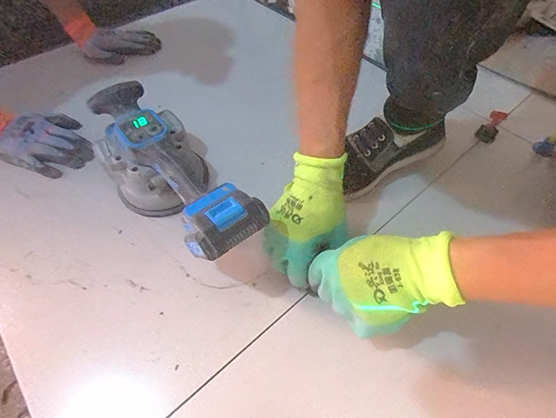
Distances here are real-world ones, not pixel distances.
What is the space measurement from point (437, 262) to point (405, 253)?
0.088 feet

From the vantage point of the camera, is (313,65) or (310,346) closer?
(313,65)

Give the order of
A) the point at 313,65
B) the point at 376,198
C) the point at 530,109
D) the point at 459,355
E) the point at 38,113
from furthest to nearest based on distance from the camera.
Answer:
1. the point at 530,109
2. the point at 38,113
3. the point at 376,198
4. the point at 459,355
5. the point at 313,65

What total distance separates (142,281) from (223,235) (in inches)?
7.10

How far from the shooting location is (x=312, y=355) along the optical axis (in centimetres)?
37.8

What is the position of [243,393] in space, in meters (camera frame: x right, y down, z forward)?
(-0.038, 0.201, 0.352)

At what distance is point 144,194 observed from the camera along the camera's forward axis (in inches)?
18.26

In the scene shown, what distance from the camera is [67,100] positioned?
0.600 meters

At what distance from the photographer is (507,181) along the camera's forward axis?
23.68 inches

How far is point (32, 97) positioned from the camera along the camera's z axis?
27.26 inches

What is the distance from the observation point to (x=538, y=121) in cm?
59.5

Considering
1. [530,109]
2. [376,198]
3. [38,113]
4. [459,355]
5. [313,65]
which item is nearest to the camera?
[313,65]

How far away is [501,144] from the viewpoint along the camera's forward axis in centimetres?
61.1

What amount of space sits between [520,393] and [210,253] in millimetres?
369

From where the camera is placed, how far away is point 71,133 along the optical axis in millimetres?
535

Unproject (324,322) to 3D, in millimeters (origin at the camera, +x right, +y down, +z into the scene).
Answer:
(58, 140, 397)

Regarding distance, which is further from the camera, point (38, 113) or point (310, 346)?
point (38, 113)

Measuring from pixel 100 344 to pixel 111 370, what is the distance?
0.110ft

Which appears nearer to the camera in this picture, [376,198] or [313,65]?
[313,65]

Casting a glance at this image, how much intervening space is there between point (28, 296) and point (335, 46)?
456 millimetres

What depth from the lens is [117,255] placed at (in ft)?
1.428

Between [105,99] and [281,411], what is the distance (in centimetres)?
44.3

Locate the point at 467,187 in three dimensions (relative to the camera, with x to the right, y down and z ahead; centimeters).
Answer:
(36.9, -4.1, 62.6)
